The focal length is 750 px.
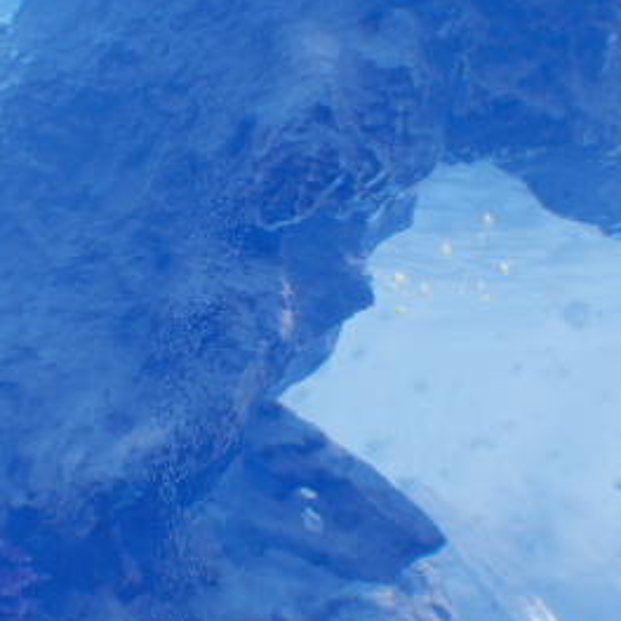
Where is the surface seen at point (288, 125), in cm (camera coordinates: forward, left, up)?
(1042, 39, 257)

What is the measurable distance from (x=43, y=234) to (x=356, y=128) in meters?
5.64

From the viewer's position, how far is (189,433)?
10682 millimetres

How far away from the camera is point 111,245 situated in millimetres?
12409

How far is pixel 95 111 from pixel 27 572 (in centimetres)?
739

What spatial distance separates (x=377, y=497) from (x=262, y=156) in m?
5.35

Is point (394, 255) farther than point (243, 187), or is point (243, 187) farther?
point (394, 255)

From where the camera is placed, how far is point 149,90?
39.7ft

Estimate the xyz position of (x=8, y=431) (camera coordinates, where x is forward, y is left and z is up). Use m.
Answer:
(11.85, 5.05, -2.01)

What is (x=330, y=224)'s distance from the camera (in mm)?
12990

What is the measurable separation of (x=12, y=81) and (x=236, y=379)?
21.2 ft

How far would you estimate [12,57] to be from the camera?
12218mm

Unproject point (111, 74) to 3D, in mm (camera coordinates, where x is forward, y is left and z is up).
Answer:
(12135, 3408, 4004)

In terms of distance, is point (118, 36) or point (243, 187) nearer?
point (243, 187)

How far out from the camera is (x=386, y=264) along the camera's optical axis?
36394 millimetres

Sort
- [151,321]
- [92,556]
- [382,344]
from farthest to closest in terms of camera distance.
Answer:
[382,344]
[151,321]
[92,556]

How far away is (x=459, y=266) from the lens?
35478 mm

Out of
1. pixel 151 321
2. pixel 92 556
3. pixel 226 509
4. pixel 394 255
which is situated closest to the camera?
pixel 92 556

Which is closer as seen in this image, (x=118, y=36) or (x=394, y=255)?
(x=118, y=36)

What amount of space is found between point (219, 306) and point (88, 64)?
4.77m

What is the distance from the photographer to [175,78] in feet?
39.1

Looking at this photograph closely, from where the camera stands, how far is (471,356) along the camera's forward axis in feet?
248

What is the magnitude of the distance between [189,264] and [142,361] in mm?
1728
